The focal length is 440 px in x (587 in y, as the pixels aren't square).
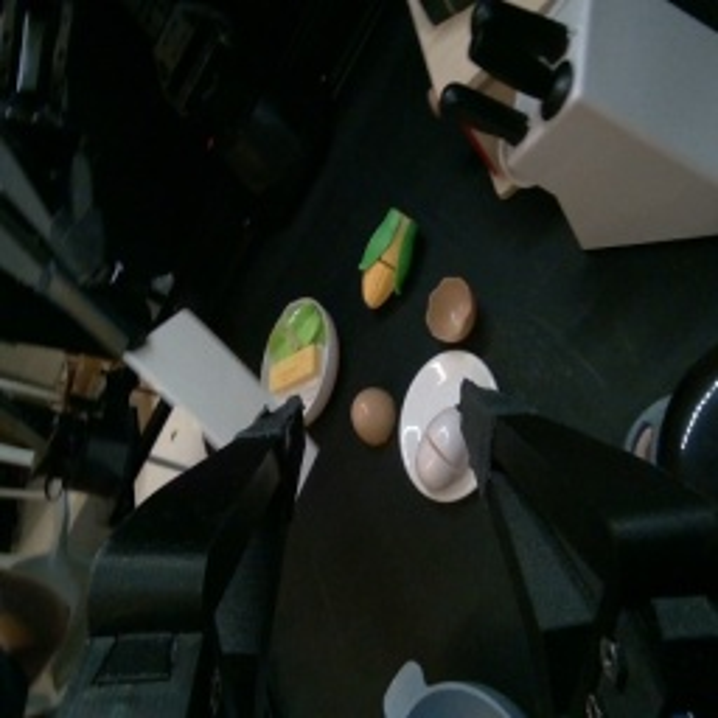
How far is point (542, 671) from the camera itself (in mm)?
101

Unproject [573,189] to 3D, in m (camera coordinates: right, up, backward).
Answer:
(0.137, 0.086, -0.280)

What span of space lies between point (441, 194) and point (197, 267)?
19.94 inches

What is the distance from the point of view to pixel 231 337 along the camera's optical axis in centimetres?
67.0

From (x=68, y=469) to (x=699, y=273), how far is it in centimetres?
82.2

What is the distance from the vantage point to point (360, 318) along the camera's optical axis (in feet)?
1.597

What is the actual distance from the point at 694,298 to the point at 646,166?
0.082 meters

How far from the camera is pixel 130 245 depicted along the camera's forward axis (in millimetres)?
736

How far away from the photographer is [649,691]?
6.5 centimetres

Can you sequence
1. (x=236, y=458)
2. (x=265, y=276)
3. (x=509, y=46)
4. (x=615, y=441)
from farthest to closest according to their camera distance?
1. (x=265, y=276)
2. (x=615, y=441)
3. (x=509, y=46)
4. (x=236, y=458)

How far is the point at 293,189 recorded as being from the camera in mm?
609

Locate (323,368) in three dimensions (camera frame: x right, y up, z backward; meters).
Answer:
(-0.037, 0.001, -0.463)

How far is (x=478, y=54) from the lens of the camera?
22.6 cm

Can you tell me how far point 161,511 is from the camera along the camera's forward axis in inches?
3.25

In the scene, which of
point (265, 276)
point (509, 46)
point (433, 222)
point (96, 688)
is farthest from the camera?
point (265, 276)

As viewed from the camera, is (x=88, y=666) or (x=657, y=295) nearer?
(x=88, y=666)

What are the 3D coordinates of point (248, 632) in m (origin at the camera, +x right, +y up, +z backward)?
(-0.026, -0.046, -0.103)

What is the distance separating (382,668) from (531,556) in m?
0.307

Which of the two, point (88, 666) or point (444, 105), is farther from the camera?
point (444, 105)

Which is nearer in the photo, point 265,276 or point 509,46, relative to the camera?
point 509,46

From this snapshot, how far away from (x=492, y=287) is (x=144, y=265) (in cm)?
62.7

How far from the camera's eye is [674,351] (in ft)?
0.927

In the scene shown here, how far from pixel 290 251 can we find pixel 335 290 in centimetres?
12.0
